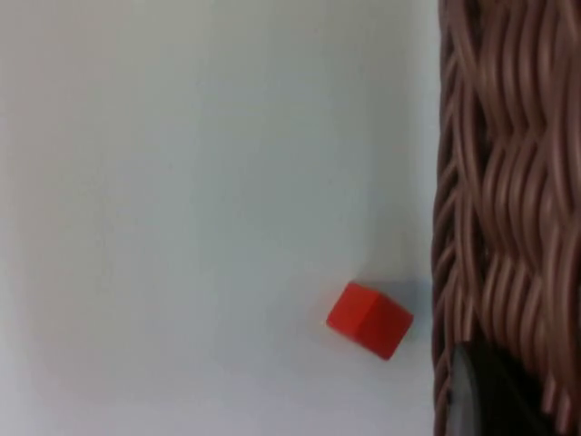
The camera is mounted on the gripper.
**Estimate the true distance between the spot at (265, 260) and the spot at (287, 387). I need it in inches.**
about 3in

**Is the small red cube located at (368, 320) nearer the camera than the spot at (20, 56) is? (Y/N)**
N

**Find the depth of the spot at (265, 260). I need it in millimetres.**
about 306mm

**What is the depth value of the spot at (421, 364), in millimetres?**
about 361mm

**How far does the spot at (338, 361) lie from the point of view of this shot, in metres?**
about 0.33m

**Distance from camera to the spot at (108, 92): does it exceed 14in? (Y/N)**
N

